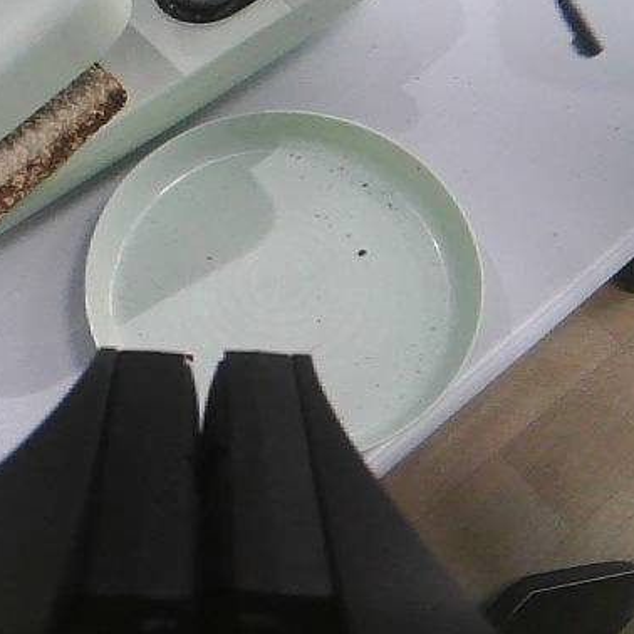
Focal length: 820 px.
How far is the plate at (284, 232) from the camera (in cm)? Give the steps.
Actual span: about 18.2 cm
Edges: (110, 198), (476, 328)
Span in pixels = sqrt((476 - 110)^2 + (328 - 198)^2) = 388 px
Depth = focal length * actual span / span in pixels = 820 * 18.2 / 388 = 38.5 cm
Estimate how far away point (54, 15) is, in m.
0.333
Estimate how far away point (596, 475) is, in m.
1.076
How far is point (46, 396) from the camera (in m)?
0.383
